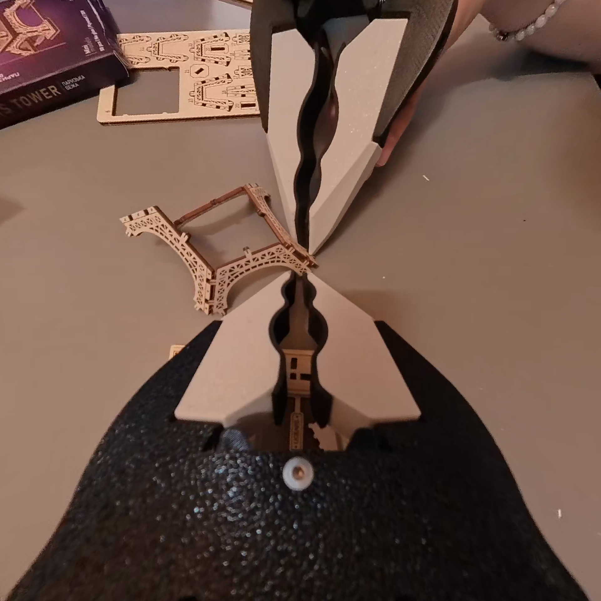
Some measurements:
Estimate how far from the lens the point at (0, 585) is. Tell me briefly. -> Looking through the camera, the point at (0, 585) is about 113mm away.
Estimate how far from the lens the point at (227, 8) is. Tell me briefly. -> Looking through the camera, the point at (227, 8) is about 219mm away.
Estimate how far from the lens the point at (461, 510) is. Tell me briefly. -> Looking through the camera, the point at (461, 510) is about 45mm away.
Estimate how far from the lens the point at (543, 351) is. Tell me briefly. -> Looking through the camera, the point at (543, 351) is about 149mm away.
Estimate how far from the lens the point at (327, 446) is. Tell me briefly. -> Looking through the camera, the point at (327, 446) is about 130mm away.
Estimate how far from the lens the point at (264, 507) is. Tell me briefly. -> Looking through the camera, the point at (264, 507) is about 45mm away.
